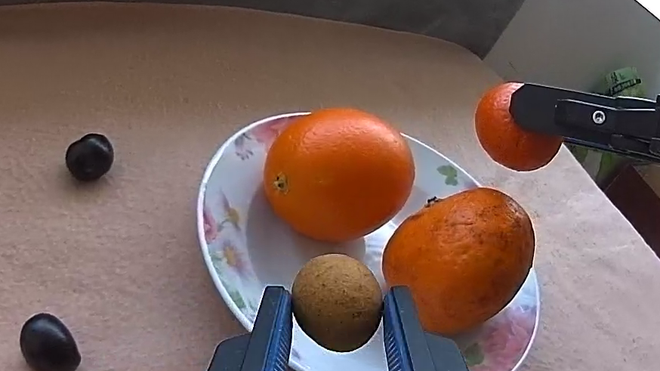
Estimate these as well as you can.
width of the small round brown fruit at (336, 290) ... 0.025 meters
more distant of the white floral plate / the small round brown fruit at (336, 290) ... the white floral plate
